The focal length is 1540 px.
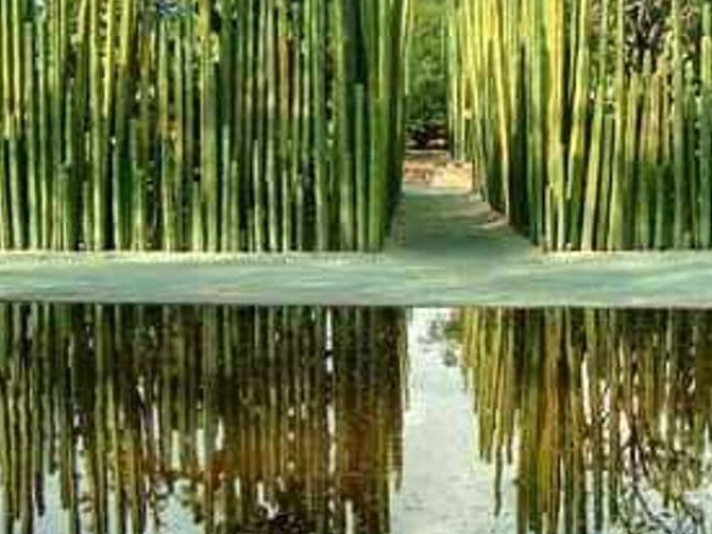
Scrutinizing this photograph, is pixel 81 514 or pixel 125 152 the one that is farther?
pixel 125 152

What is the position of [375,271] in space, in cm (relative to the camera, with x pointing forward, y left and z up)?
(881, -11, -2)

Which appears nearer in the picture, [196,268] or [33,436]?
[33,436]

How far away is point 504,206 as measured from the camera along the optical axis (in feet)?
40.4

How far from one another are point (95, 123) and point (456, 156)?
9.25 meters

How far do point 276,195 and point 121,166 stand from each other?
3.25ft

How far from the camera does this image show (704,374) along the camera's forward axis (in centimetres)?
574

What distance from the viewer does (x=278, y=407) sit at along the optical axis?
524 centimetres

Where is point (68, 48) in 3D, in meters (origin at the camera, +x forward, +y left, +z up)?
(9.83, 1.82, 1.39)

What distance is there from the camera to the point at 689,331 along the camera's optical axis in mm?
6635

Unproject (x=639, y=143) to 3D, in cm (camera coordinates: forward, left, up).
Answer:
(959, -179, 78)

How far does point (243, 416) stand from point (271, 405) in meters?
0.17

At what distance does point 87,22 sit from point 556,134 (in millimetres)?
3031

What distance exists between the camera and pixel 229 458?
15.1ft

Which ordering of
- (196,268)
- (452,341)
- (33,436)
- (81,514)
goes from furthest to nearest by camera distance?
1. (196,268)
2. (452,341)
3. (33,436)
4. (81,514)

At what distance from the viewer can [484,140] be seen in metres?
13.9

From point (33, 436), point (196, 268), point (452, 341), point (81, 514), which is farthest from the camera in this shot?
point (196, 268)

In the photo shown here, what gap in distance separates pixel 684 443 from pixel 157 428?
5.45 feet

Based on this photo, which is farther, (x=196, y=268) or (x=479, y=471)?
(x=196, y=268)

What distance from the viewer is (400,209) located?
13.8m

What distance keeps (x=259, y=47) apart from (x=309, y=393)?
15.1 feet

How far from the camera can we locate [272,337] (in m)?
6.57

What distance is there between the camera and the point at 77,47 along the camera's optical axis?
988 centimetres
